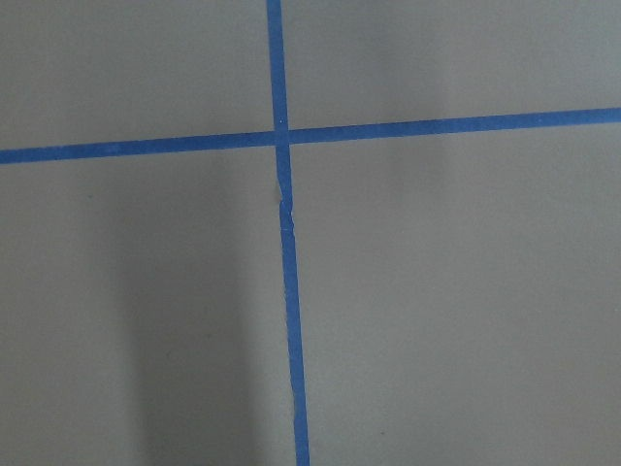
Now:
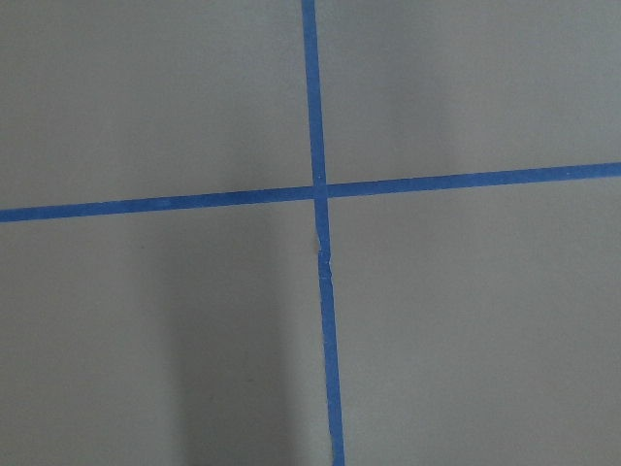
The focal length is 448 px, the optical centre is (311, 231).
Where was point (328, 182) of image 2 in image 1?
[290, 126]
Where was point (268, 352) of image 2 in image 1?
[227, 307]
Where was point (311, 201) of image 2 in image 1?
[272, 147]
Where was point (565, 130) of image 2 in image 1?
[539, 74]
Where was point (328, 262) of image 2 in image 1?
[290, 213]
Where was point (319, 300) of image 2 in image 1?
[281, 252]
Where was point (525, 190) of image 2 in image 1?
[495, 138]
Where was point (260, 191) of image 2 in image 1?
[217, 136]
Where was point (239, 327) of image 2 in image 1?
[196, 281]
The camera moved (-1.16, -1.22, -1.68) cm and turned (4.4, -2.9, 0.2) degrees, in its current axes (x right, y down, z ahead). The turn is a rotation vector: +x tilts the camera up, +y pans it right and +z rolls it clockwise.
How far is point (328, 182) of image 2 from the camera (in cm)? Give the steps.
Match in image 1: (290, 126)
Lens distortion: small
Corrected for the turn = (290, 126) rotated by (-4.4, 2.9, -0.2) degrees = (313, 162)
Parallax in y = 162 − 182 = -20 px
Pixels from centre = 162 − 231 = -69 px
Depth = (focal length × move down − pixels from centre × move ahead) ÷ parallax = (448 × (-1.22) − (-69) × (-1.68)) ÷ (-20) = (-546.56 − 115.92) ÷ (-20) = -662.48 ÷ (-20) = 33.1 cm
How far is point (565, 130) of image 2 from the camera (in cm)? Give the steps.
Match in image 1: (539, 74)
Lens distortion: small
Corrected for the turn = (539, 74) rotated by (-4.4, 2.9, -0.2) degrees = (562, 107)
Parallax in y = 107 − 130 = -23 px
Pixels from centre = 107 − 231 = -124 px
Depth = (focal length × move down − pixels from centre × move ahead) ÷ parallax = (448 × (-1.22) − (-124) × (-1.68)) ÷ (-23) = (-546.56 − 208.32) ÷ (-23) = -754.88 ÷ (-23) = 32.8 cm
